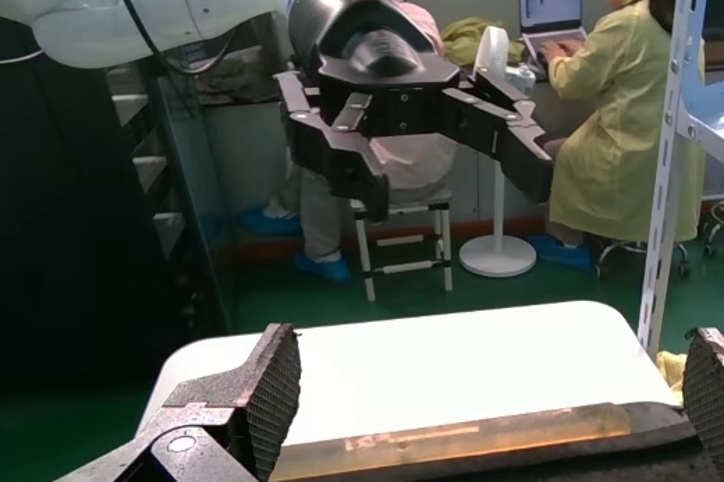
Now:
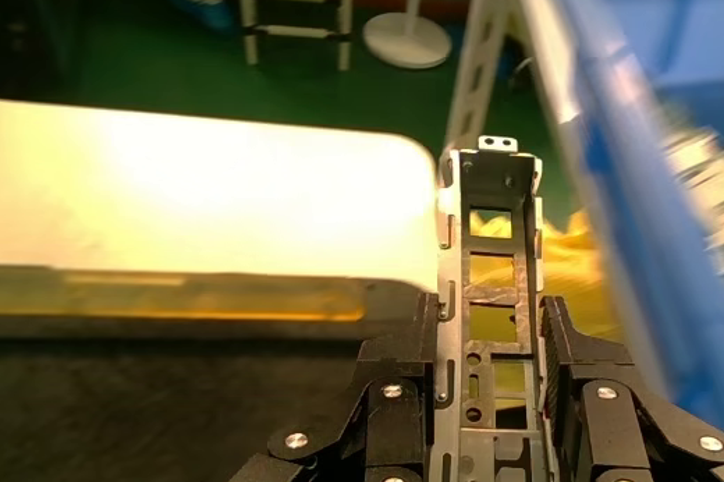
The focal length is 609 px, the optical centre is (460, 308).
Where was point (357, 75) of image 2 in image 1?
[460, 292]
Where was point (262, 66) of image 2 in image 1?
[379, 301]
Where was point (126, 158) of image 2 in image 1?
[390, 352]
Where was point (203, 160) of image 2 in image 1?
[448, 343]
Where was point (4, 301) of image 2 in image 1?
[354, 463]
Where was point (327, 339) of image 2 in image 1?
[614, 452]
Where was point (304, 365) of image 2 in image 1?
[604, 475]
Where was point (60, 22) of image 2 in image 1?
[224, 298]
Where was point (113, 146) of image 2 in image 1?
[377, 346]
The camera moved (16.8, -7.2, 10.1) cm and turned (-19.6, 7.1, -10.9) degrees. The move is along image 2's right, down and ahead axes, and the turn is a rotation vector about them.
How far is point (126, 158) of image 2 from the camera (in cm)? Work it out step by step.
Same point in image 1: (390, 352)
Lens distortion: small
With the camera's turn undone = (390, 352) rotated by (19.6, -7.1, 10.9) degrees = (321, 116)
Disparity in x = 321 - 126 = 195 px
Pixels from centre = 321 - 460 = -139 px
Depth = (focal length * move right - pixels from centre * move ahead) / disparity = (609 * 16.8 - (-139) * 10.1) / 195 = (10231.2 - (-1403.9)) / 195 = 11635.1 / 195 = 59.7 cm
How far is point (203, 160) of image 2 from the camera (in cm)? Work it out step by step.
Same point in image 1: (448, 343)
Lens distortion: small
With the camera's turn undone = (448, 343) rotated by (19.6, -7.1, 10.9) degrees = (383, 119)
Disparity in x = 383 - 203 = 180 px
Pixels from centre = 383 - 460 = -77 px
Depth = (focal length * move right - pixels from centre * move ahead) / disparity = (609 * 16.8 - (-77) * 10.1) / 180 = (10231.2 - (-777.7)) / 180 = 11008.9 / 180 = 61.2 cm
